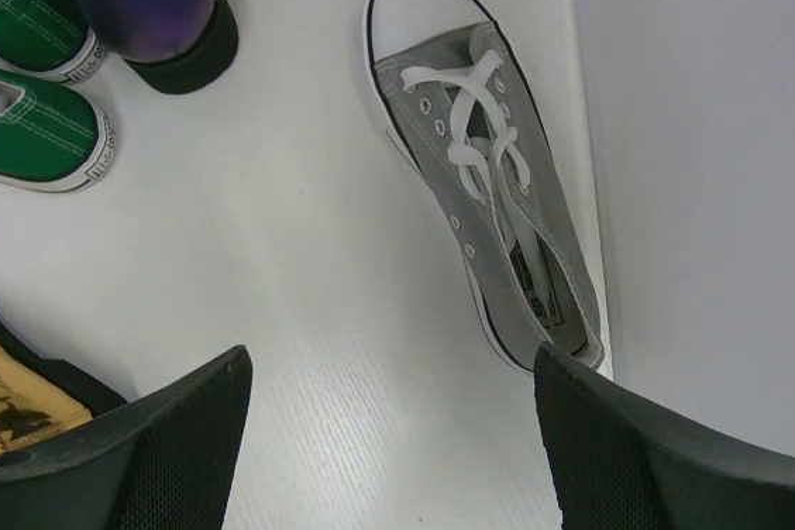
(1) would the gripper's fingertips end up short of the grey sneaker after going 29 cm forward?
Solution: no
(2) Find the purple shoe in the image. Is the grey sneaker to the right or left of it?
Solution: right
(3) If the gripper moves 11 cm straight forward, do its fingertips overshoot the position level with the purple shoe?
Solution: no
